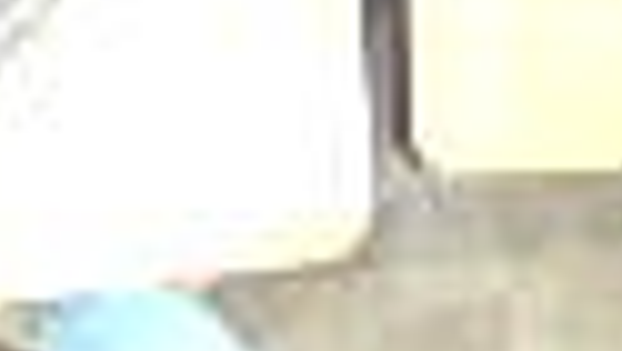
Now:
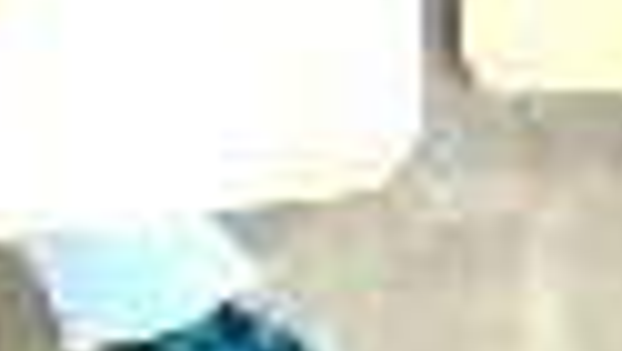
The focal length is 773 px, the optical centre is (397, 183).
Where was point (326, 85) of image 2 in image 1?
[294, 175]
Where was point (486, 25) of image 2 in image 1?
[433, 118]
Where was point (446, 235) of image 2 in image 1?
[435, 322]
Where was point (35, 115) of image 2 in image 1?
[65, 206]
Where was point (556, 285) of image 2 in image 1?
out of view
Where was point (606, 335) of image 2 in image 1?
out of view
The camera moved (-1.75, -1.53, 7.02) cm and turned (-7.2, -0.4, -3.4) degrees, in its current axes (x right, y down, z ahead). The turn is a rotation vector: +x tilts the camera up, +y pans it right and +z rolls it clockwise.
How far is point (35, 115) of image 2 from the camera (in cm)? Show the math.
Same point in image 1: (65, 206)
Lens distortion: too large to triangulate
Depth: about 24.6 cm
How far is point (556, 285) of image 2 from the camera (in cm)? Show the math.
Same point in image 1: out of view, so can't triangulate
Depth: about 157.4 cm
